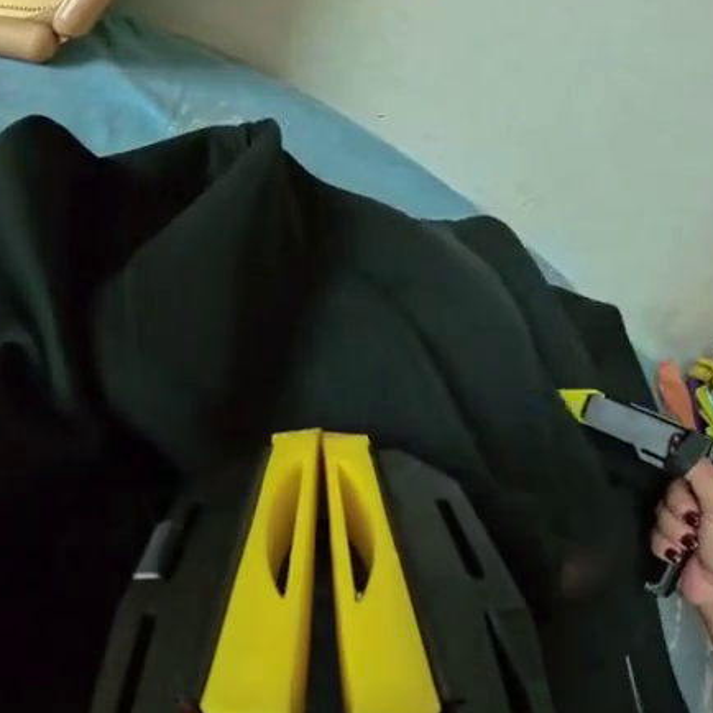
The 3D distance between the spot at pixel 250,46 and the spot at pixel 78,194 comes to 47.5 centimetres.
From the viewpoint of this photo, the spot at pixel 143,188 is 26.4 centimetres away.
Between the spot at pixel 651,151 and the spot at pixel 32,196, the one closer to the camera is the spot at pixel 32,196.
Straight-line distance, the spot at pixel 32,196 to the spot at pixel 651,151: 84.8 centimetres.
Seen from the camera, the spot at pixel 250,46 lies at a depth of 55.4 centimetres.
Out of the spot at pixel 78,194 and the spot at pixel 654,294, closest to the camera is the spot at pixel 78,194.
